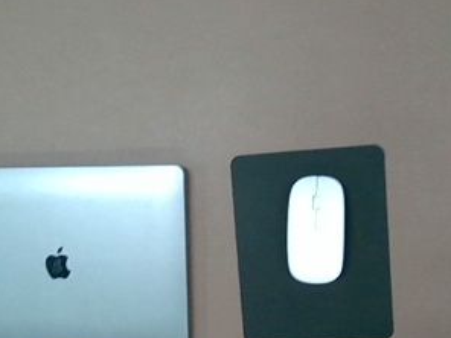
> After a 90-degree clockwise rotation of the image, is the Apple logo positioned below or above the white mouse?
above
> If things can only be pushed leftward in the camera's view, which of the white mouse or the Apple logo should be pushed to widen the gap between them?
the Apple logo
